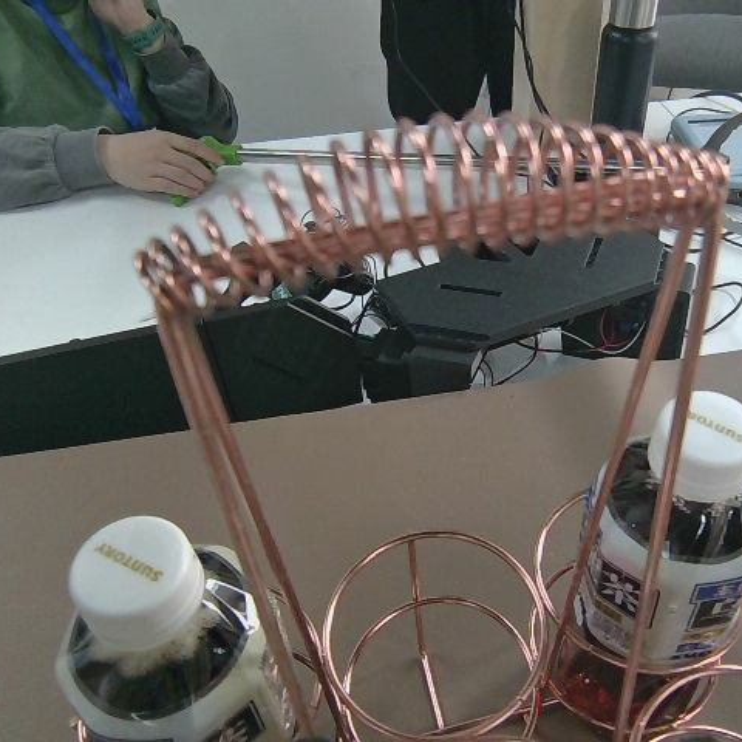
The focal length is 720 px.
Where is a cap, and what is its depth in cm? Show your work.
Position in the image: (135, 575)
Edge pixels: (108, 526), (166, 641)
Span in the image = √((166 − 108)² + (641 − 526)²) = 129 px
Actual span ≈ 3.4 cm
Depth = focal length × actual span ÷ span in the image = 720 × 3.4 ÷ 129 = 19.0 cm
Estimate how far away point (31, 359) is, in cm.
49.8
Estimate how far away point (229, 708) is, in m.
0.214
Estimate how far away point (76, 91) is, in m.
1.130
